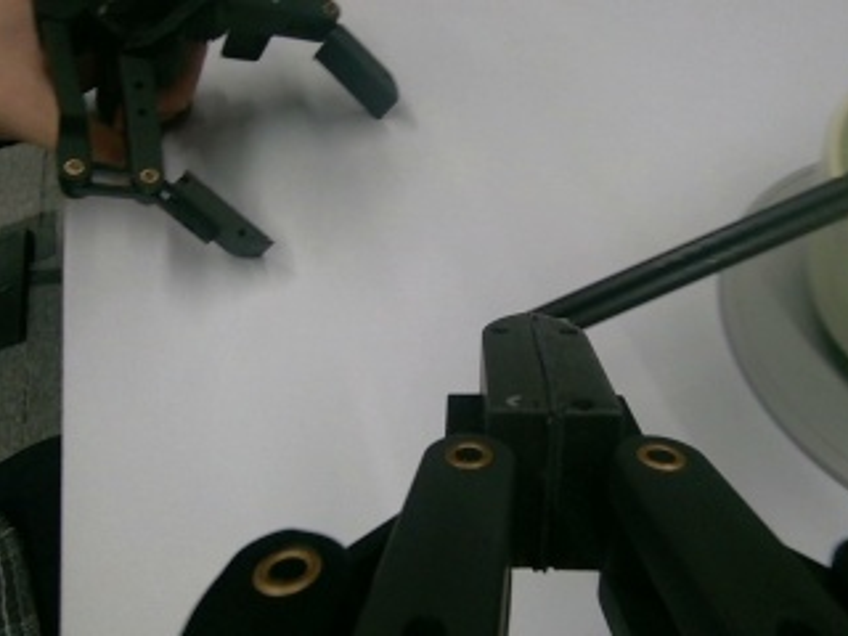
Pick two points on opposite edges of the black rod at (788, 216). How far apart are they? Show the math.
Physical size: about 1.0 cm
Edges: (781, 199), (798, 238)
Size in pixels = sqrt((798 - 781)^2 + (238 - 199)^2) = 43 px
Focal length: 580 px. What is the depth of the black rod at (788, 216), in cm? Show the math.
Depth = focal length * physical size / size in pixels = 580 * 1.0 / 43 = 13.5 cm
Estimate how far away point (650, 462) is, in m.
0.069
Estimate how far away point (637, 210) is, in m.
0.237
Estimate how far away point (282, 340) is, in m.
0.218
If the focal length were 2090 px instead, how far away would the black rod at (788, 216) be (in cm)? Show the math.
Depth = focal length * physical size / size in pixels = 2090 * 1.0 / 43 = 48.6 cm
